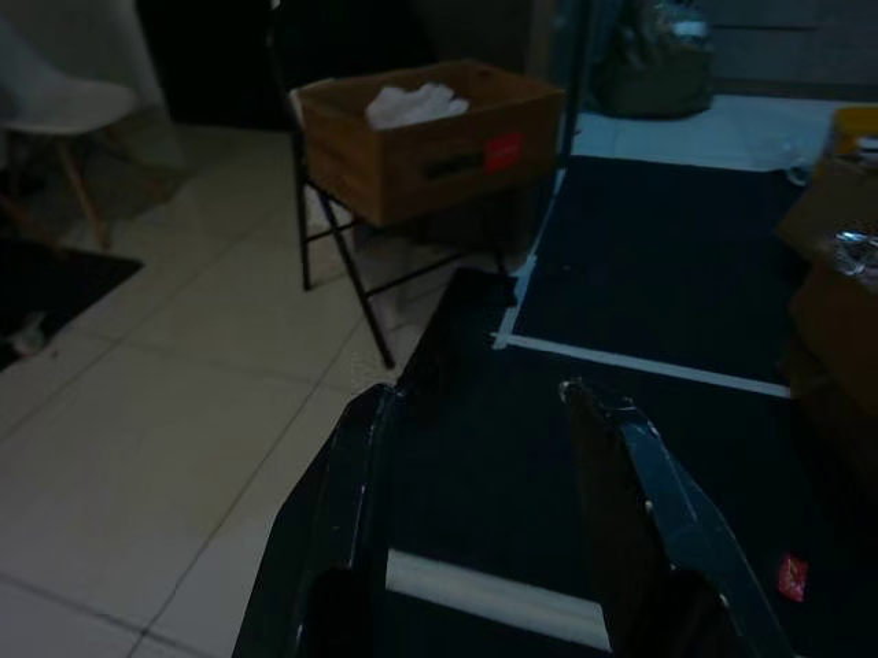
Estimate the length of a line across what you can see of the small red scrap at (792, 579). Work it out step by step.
True size: about 6.9 cm
Endpoints: (792, 555), (792, 601)
Size in pixels = 601 - 555 = 46 px
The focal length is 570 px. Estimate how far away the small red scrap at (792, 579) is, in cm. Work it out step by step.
Depth = focal length * true size / size in pixels = 570 * 6.9 / 46 = 85.5 cm
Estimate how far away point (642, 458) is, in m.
0.08
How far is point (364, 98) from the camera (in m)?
1.17
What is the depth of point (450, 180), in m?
1.03
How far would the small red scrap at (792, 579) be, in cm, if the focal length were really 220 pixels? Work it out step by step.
Depth = focal length * true size / size in pixels = 220 * 6.9 / 46 = 33.0 cm
